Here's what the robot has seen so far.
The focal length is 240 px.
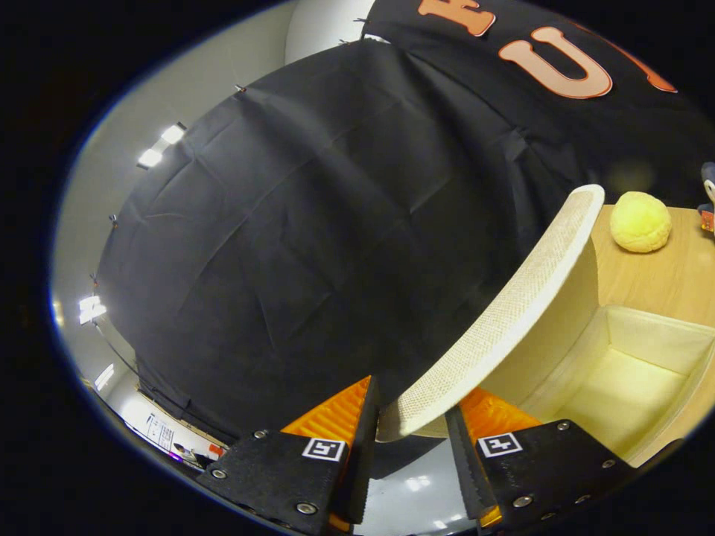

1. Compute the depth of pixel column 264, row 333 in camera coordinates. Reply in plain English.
Along the camera's viewing axis, pixel column 264, row 333 is 76.0 centimeters out.
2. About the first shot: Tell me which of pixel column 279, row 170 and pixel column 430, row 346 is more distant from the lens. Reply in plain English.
As for pixel column 279, row 170 and pixel column 430, row 346, the farther away is pixel column 430, row 346.
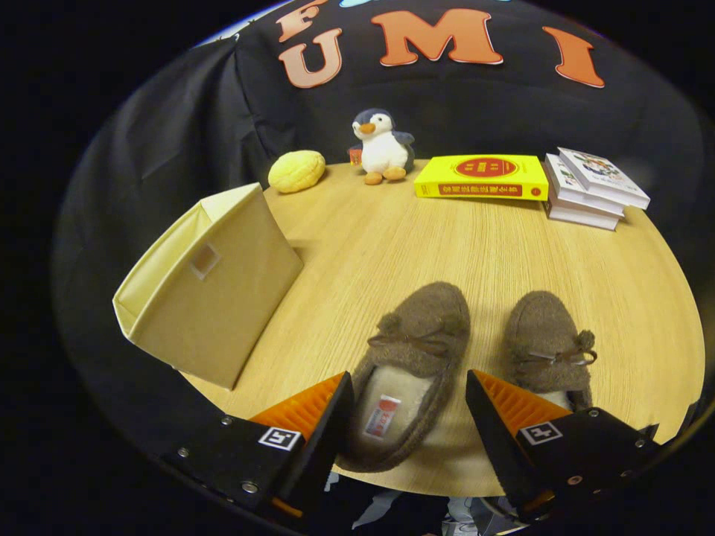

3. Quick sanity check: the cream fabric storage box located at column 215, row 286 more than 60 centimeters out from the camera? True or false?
false
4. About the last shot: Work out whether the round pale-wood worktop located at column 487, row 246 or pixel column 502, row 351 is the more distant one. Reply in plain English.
Looking at the round pale-wood worktop located at column 487, row 246 and pixel column 502, row 351, the one further back is the round pale-wood worktop located at column 487, row 246.
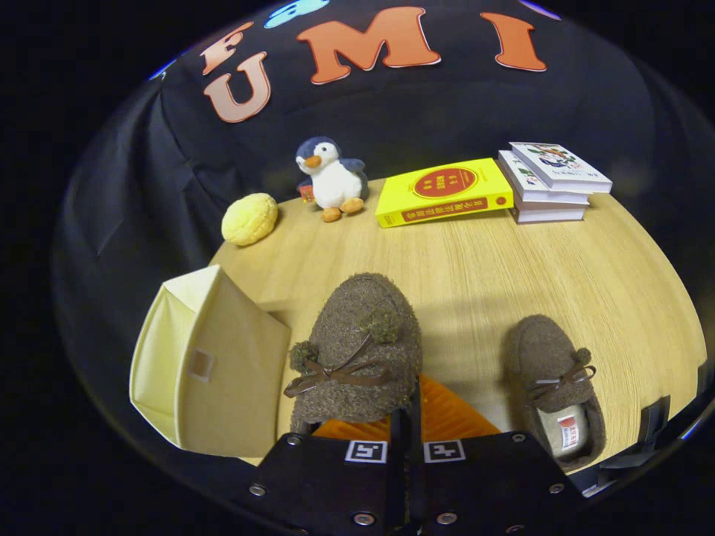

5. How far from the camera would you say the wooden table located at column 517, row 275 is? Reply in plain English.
From where the picture was taken, the wooden table located at column 517, row 275 is about 29.0 centimeters away.
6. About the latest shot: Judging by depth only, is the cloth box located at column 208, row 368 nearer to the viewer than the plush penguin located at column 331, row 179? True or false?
true
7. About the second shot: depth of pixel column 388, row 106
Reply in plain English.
Pixel column 388, row 106 appears at a camera distance of 60.5 centimeters.
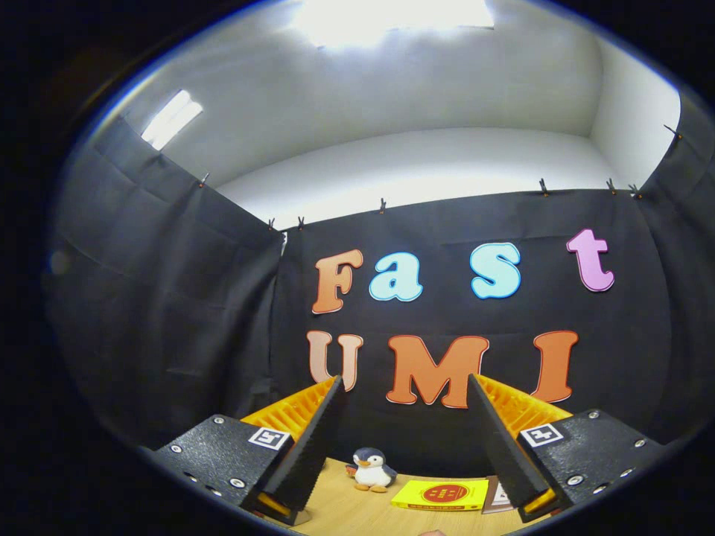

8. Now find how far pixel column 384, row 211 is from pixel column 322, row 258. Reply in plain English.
Measured in 3D, the distance from pixel column 322, row 258 to pixel column 384, row 211 is 41.7 centimeters.
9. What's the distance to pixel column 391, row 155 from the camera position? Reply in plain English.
Pixel column 391, row 155 appears at a camera distance of 171.3 centimeters.
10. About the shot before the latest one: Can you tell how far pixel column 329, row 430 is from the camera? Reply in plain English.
Pixel column 329, row 430 is at a depth of 7.8 centimeters.
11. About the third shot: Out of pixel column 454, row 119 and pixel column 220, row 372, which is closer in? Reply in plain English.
Between pixel column 454, row 119 and pixel column 220, row 372, the one that comes first in depth is pixel column 220, row 372.
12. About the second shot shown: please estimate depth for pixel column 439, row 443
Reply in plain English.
The camera is separated from pixel column 439, row 443 by 16.1 centimeters.
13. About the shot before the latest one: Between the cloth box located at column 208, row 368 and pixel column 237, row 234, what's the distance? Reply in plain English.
The segment joining the cloth box located at column 208, row 368 and pixel column 237, row 234 has a length of 46.2 centimeters.
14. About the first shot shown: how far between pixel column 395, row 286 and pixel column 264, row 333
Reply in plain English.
Pixel column 395, row 286 and pixel column 264, row 333 sit about 47.7 centimeters from each other.
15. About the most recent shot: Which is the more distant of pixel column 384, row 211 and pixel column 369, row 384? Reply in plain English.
Of pixel column 384, row 211 and pixel column 369, row 384, the one with the larger depth is pixel column 384, row 211.
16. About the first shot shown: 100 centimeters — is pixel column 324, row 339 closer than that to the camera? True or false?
true
